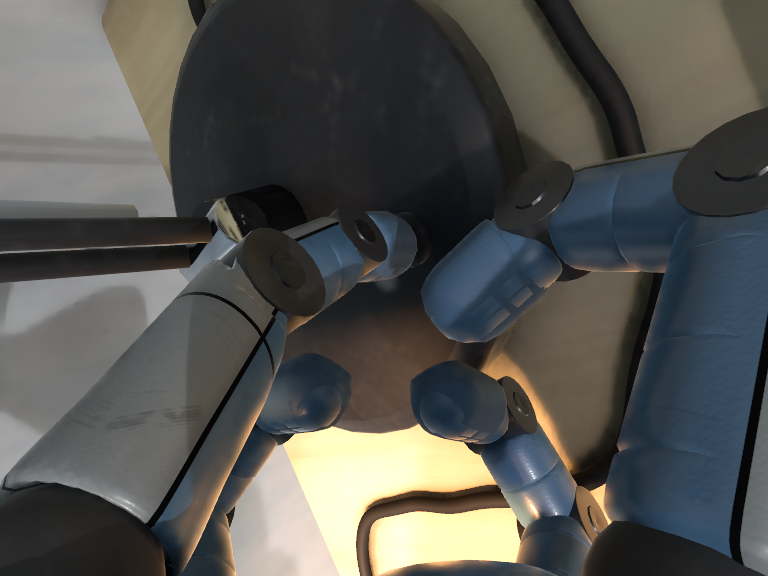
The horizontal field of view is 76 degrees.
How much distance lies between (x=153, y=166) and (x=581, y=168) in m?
0.491

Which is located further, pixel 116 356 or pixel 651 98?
pixel 116 356

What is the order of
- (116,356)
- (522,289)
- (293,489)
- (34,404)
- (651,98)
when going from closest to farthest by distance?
(522,289) < (651,98) < (34,404) < (116,356) < (293,489)

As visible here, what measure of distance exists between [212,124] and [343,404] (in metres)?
0.127

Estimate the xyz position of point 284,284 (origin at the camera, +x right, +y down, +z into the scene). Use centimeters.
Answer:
(-1.6, -0.1, 8.0)

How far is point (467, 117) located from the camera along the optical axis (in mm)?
126

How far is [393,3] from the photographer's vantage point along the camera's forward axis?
0.429 feet

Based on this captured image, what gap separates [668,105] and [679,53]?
0.011 metres

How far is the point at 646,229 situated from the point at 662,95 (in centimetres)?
6.2

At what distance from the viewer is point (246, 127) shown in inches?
6.86

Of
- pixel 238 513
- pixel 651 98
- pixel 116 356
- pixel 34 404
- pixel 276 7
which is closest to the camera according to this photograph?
pixel 651 98

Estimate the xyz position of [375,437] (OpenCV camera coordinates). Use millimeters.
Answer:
(-4, 64, 210)

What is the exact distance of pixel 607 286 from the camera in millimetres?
132

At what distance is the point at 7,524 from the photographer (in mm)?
41

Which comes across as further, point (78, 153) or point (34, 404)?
point (34, 404)

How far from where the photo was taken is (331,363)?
0.116m

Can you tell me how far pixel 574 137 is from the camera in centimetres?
12.7

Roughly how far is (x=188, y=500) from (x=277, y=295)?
0.034m

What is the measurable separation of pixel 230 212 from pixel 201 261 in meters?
0.020

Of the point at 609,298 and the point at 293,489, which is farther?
the point at 293,489

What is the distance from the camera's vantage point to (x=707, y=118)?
0.356ft

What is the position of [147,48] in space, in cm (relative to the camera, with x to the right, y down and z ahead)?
(-11.2, -11.4, 23.4)

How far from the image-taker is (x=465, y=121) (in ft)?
0.415
